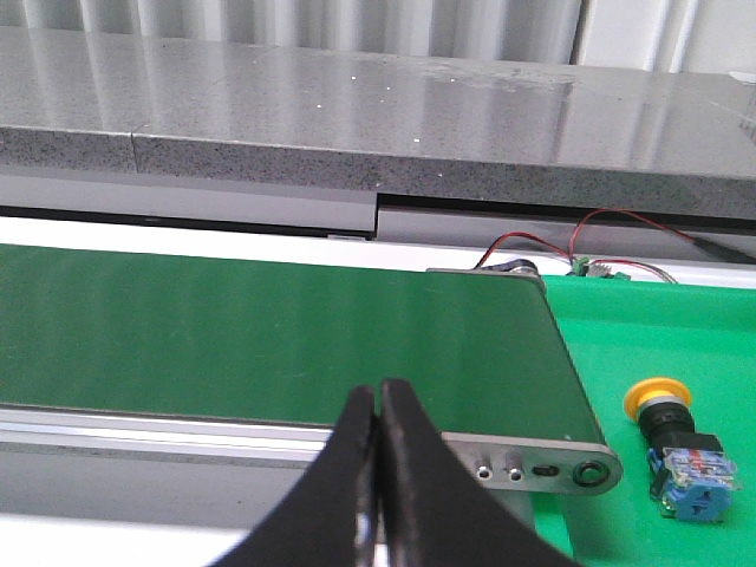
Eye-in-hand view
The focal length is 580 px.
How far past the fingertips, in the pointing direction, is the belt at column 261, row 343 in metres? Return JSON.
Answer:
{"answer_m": 0.178}
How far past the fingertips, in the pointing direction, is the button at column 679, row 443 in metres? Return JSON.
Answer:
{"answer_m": 0.147}
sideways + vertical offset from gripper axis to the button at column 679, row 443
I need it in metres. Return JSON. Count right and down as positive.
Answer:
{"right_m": 0.153, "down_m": 0.116}
